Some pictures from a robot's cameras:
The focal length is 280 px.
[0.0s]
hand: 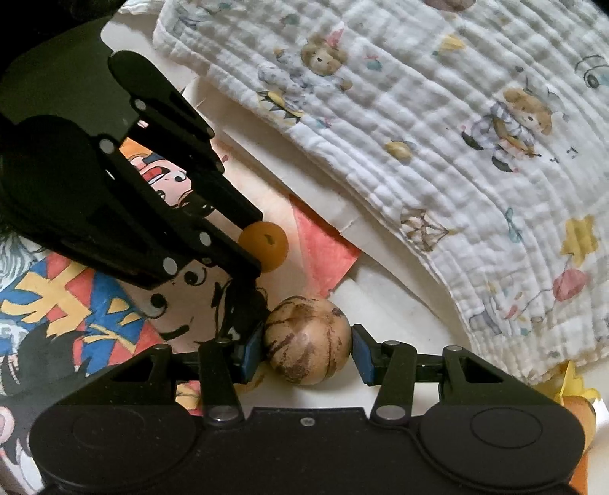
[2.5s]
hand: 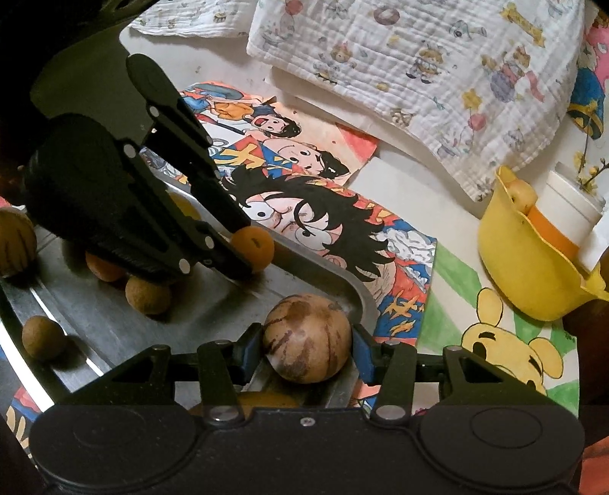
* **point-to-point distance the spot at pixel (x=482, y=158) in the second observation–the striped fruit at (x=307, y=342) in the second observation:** 14.0 inches.
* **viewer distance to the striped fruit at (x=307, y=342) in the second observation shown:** 5.0 inches.
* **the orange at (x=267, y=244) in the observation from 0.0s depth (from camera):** 6.6 inches.
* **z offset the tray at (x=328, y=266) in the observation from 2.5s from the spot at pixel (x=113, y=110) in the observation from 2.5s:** 5.0 inches.
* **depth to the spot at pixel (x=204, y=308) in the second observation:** 6.9 inches.
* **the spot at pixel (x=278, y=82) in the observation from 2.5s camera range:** 15.7 inches.
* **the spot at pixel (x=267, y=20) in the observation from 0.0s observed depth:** 5.4 inches.
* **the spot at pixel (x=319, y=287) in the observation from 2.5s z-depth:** 8.4 inches.
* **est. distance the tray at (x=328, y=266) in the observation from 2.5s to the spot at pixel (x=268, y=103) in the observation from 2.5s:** 14.7 inches.
